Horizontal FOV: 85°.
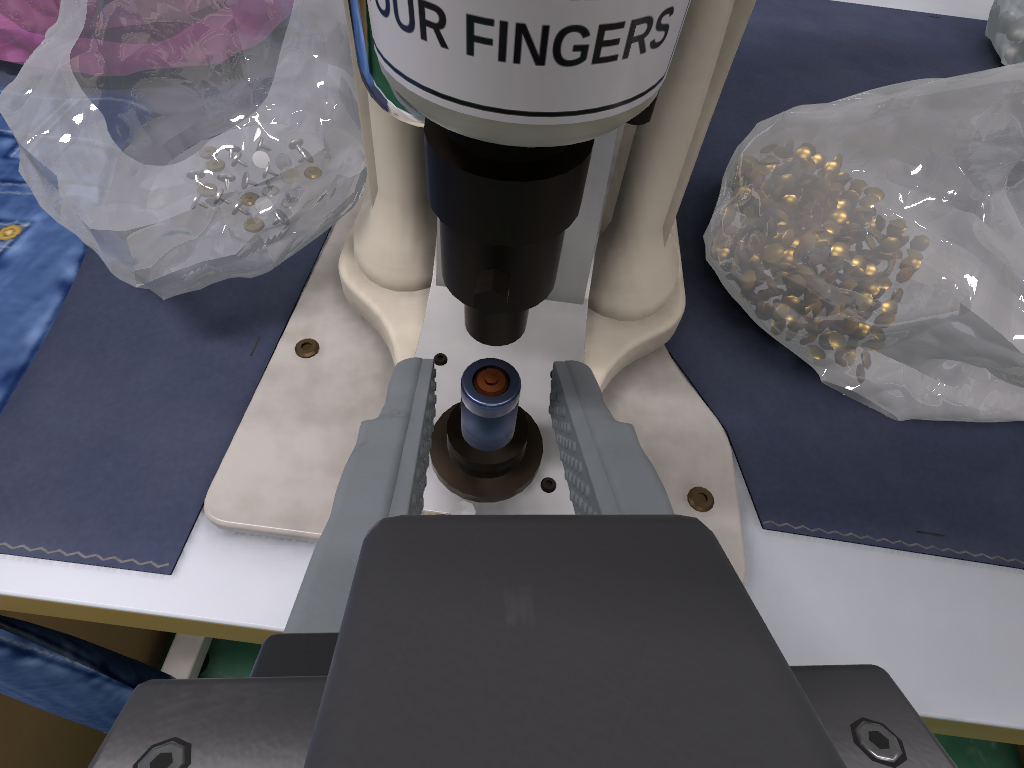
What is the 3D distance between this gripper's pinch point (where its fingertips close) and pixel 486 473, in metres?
0.03

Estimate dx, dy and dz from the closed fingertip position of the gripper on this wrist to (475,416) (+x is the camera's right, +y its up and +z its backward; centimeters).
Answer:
(-0.5, -0.9, 0.9)

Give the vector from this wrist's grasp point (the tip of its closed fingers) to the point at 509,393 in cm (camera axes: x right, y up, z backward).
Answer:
(0.5, -0.2, 1.3)

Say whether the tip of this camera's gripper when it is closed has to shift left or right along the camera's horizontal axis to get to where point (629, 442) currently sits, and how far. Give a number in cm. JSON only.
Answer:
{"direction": "right", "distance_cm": 3.2}

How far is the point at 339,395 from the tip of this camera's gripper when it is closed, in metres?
0.08

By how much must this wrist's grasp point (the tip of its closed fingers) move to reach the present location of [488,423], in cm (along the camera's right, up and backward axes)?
(-0.1, -1.1, 0.8)

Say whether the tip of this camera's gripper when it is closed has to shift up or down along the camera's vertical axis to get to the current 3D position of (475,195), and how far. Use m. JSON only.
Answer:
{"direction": "up", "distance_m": 0.031}

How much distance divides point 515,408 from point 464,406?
15 mm

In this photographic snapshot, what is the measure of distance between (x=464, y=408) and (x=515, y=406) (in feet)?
0.05

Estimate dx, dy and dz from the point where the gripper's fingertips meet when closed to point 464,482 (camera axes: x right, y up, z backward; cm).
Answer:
(-0.9, -3.1, -1.0)

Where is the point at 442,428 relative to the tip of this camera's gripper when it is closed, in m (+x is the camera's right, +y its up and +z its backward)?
(-0.018, -0.015, -0.021)

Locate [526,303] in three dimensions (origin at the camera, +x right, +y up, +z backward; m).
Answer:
(0.003, 0.016, -0.115)

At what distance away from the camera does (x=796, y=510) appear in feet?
0.69

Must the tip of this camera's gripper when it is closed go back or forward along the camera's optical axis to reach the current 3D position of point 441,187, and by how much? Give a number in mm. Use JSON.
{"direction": "back", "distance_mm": 74}

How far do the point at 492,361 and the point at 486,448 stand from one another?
29mm

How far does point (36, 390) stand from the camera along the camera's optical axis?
21.7 centimetres

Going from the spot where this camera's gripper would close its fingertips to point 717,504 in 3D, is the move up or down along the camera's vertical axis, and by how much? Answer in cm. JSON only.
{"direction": "down", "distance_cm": 4.3}

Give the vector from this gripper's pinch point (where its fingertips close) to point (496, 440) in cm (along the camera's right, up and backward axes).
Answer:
(0.1, -1.7, -0.1)

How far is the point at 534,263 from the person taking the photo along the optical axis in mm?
107

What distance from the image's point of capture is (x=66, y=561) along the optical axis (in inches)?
7.20
